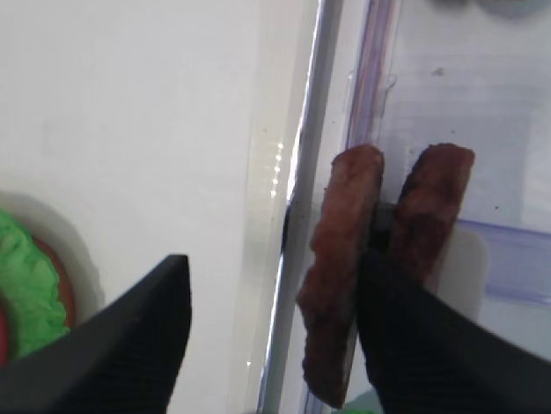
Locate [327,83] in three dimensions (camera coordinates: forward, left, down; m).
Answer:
(0.200, -0.025, -0.058)

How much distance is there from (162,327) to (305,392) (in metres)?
0.152

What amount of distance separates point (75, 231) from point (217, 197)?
0.261ft

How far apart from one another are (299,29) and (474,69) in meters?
0.080

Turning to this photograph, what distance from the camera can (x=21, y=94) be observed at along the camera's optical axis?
8.67 inches

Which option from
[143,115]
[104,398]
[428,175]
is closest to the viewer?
[104,398]

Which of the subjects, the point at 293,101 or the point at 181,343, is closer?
the point at 181,343

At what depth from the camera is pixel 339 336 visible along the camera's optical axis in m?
0.119

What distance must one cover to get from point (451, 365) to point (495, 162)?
0.154 metres

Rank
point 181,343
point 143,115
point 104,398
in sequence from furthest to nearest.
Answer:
1. point 143,115
2. point 181,343
3. point 104,398

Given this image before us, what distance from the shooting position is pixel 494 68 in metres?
0.189

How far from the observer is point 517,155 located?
19.4 centimetres

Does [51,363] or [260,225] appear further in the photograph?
[260,225]

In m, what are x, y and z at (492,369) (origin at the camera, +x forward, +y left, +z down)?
(0.066, -0.033, 0.024)

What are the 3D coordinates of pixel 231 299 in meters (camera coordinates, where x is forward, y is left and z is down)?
(0.223, 0.022, 0.047)

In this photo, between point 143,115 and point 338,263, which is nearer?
point 338,263

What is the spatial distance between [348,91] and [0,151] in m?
0.182

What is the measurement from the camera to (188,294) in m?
0.119

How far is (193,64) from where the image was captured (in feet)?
0.679

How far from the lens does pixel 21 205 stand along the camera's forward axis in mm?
230

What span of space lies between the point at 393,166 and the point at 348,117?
1.24 inches

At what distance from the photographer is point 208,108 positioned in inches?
8.24

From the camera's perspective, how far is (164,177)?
218mm
